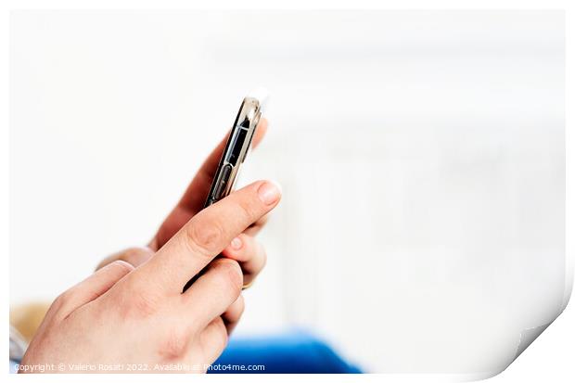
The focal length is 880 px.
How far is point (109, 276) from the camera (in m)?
0.58
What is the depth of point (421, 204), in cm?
77.9
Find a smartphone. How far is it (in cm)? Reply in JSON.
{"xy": [235, 151], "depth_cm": 58.0}
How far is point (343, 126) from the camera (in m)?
0.80
